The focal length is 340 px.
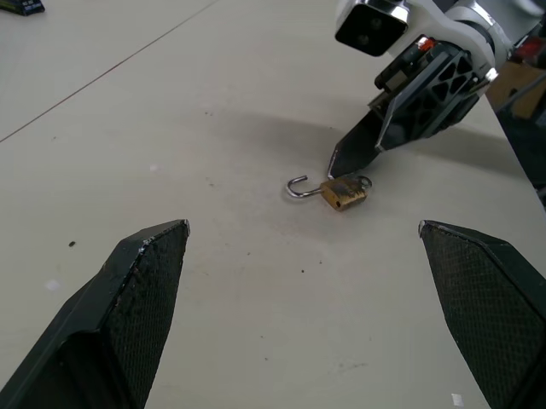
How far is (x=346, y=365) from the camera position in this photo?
13.9 cm

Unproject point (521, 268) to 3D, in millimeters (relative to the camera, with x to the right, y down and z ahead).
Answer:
(50, 13, 67)

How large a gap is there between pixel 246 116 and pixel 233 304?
162 millimetres

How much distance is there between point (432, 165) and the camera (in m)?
0.251

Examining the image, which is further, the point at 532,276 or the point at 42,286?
the point at 42,286

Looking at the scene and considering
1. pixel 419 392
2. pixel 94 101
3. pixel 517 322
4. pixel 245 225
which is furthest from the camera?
pixel 94 101

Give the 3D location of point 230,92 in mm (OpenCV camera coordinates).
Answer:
(-37, -96, 287)

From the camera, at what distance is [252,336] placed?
0.140 metres

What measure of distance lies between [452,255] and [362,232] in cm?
11.0

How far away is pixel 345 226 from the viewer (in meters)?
0.197

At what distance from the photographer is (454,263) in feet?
0.276

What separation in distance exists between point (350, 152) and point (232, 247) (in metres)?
0.113

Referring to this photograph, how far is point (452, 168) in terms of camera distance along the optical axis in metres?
0.254

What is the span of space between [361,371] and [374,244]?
0.238ft

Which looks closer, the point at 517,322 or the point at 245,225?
the point at 517,322

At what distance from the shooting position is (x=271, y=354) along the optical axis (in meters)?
0.137

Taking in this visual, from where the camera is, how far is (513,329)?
0.064 metres

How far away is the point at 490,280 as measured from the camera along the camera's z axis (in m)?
0.070

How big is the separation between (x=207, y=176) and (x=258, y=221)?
0.152 feet

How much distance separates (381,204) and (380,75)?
8.6cm

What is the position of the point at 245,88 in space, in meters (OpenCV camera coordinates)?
(-0.026, -0.103, 0.295)

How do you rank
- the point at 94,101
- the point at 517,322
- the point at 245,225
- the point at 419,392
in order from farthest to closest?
the point at 94,101
the point at 245,225
the point at 419,392
the point at 517,322

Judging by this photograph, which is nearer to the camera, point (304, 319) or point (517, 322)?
point (517, 322)
